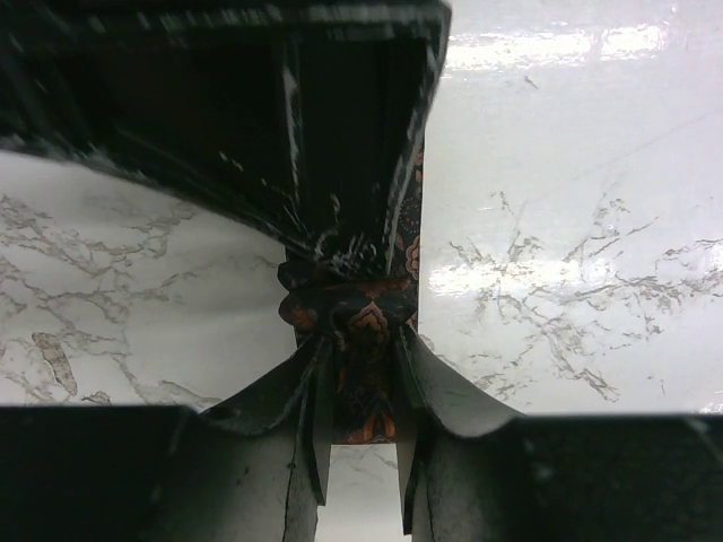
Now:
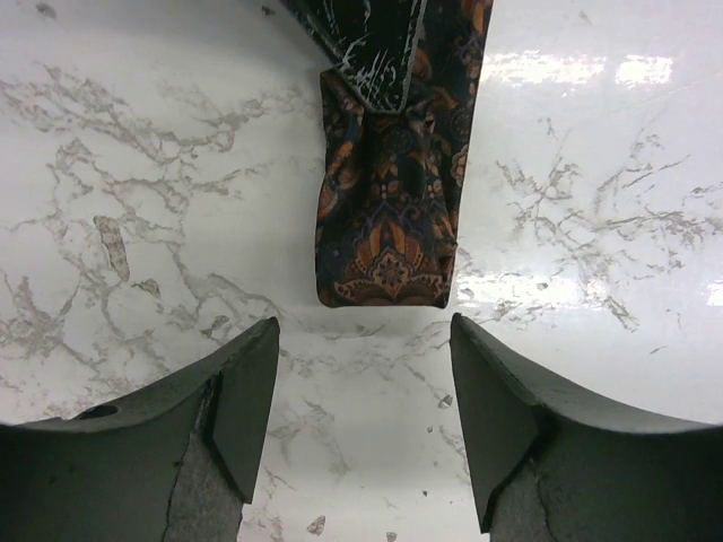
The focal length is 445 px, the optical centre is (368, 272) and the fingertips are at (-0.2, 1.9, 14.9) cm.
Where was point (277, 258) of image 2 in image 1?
[229, 360]
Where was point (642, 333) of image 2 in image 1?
[623, 402]
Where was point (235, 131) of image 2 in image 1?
[167, 235]
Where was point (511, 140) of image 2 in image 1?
[463, 218]
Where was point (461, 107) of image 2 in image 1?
[409, 197]
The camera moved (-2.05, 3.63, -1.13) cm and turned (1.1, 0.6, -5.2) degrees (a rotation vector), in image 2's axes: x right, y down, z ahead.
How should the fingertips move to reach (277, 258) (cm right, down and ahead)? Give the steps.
Match in image 1: (229, 360)
Lens distortion: small
Without the rotation = (229, 360) rotated by (-1.1, -0.6, 5.2) degrees = (215, 356)
Parallax in y = 356 - 258 = 98 px
Pixels from centre = 356 - 272 = 84 px
Depth = (focal length * move down - pixels from centre * move ahead) / parallax = (445 * 3.63 - 84 * (-1.13)) / 98 = (1615.35 - (-94.92)) / 98 = 1710.27 / 98 = 17.5 cm
Right of the camera = (x - centre x) * depth / focal length = (277 - 368) * 17.5 / 445 = -3.6 cm
Down from the camera = (y - centre y) * depth / focal length = (258 - 272) * 17.5 / 445 = -0.6 cm
Offset = (right, down, depth) - fingertips = (-3.6, -0.6, 17.5) - (-0.2, 1.9, 14.9) = (-3.4, -2.5, 2.6) cm
Between the fingers? no
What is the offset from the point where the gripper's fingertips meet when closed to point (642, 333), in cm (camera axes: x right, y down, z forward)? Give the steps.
Match in image 1: (623, 402)
Lens distortion: small
Without the rotation = (623, 402) rotated by (-1.1, -0.6, 5.2) degrees = (605, 433)
Parallax in y = 433 - 333 = 100 px
Pixels from centre = 433 - 272 = 161 px
Depth = (focal length * move down - pixels from centre * move ahead) / parallax = (445 * 3.63 - 161 * (-1.13)) / 100 = (1615.35 - (-181.93)) / 100 = 1797.28 / 100 = 18.0 cm
Right of the camera = (x - centre x) * depth / focal length = (642 - 368) * 18.0 / 445 = 11.1 cm
Down from the camera = (y - centre y) * depth / focal length = (333 - 272) * 18.0 / 445 = 2.5 cm
Offset = (right, down, depth) - fingertips = (11.1, 2.5, 18.0) - (-0.2, 1.9, 14.9) = (11.3, 0.6, 3.1) cm
Between the fingers? no
